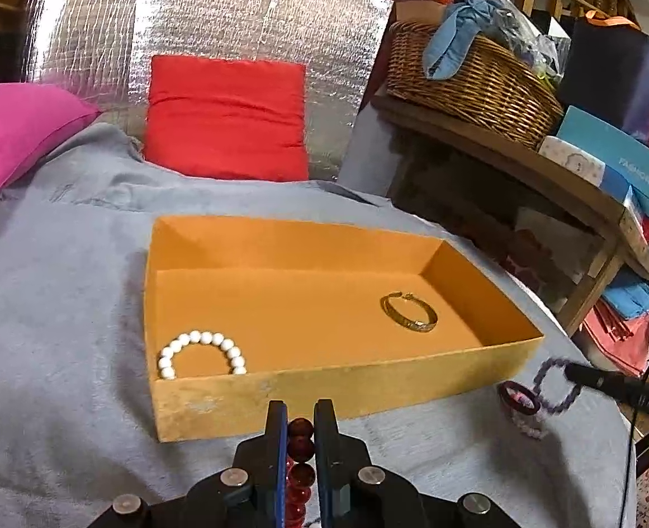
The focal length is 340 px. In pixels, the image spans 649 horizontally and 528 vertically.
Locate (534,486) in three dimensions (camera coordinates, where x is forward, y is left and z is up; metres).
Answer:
(0.207, -0.187, -0.177)

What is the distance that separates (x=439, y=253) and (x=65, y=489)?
1.554ft

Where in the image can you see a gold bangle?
(410,311)

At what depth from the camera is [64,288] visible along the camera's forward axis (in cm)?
26.0

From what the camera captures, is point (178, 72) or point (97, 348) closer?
point (97, 348)

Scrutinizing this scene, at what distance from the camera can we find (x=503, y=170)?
25.32 inches

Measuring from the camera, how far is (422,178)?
1.163 metres

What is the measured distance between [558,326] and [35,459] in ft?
2.368

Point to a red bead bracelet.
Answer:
[299, 458]

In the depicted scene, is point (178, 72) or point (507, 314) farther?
point (178, 72)

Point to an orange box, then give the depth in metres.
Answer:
[205, 411], 0.167 metres

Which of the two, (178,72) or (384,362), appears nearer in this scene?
(384,362)

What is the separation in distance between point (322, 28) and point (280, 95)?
0.848 ft

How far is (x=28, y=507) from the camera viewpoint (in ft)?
0.322

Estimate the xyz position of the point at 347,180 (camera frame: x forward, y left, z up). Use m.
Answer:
(1.148, -0.080, 0.286)

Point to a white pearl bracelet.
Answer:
[199, 355]

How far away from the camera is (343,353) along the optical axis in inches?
11.19

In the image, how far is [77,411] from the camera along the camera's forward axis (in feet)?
0.548

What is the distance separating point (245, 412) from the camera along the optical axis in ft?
0.592

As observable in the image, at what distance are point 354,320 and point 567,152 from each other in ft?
2.297

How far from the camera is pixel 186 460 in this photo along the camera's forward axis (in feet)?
0.554
